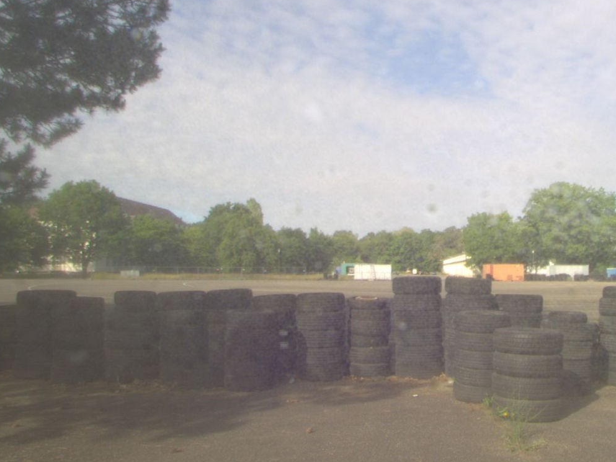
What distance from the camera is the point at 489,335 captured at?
632cm

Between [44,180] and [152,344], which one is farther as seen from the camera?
[44,180]

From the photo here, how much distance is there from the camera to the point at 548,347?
17.7ft

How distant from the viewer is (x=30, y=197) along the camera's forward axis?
12044 mm

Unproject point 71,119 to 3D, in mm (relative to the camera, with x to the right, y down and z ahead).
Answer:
(-4087, -1854, 11417)

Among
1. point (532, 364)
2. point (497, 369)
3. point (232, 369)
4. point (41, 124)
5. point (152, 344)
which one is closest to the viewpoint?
point (532, 364)

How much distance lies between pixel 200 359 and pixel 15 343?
9.42 feet

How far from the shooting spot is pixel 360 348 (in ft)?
26.2

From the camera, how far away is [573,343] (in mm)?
6549

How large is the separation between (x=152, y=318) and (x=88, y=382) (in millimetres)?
1128

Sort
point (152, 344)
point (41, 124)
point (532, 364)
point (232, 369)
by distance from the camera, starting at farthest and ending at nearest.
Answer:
point (41, 124) → point (152, 344) → point (232, 369) → point (532, 364)

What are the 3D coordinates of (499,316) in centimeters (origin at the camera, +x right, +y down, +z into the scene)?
(213, 91, 652)

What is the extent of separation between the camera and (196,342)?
8225 millimetres

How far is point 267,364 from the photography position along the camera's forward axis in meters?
7.41

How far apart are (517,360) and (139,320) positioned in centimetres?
507

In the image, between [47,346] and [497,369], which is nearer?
[497,369]

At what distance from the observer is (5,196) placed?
12.0 metres

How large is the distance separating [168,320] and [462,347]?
3944mm

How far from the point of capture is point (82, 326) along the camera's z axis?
27.4 ft

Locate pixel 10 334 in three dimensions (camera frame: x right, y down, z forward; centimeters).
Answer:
(-417, 143, 915)

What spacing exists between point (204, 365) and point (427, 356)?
2928 mm

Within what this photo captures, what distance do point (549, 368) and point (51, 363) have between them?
6.63 meters

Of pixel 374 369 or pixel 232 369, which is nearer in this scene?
pixel 232 369
